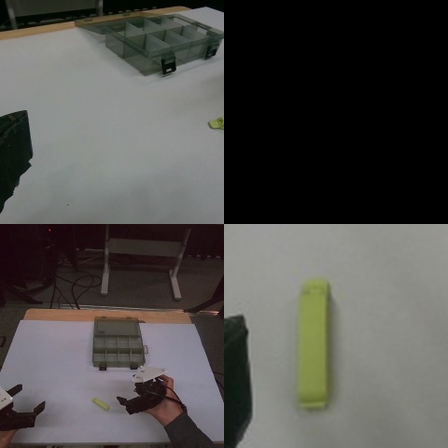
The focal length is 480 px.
How far does the clip located at <313, 343> lie from the point of view of this shot?
A. 10 cm
B. 7 cm
C. 22 cm
D. 15 cm
Answer:
C. 22 cm
Let me know the depth of pixel <224, 365>.
A. 8 cm
B. 12 cm
Answer:
A. 8 cm
the depth at pixel <262, 407>?
A. 8 cm
B. 22 cm
C. 13 cm
D. 5 cm
Answer:
B. 22 cm
Which lies at a shorter distance from the camera: pixel <376, 299> or pixel <447, 429>?
A. pixel <376, 299>
B. pixel <447, 429>
Answer:
B. pixel <447, 429>
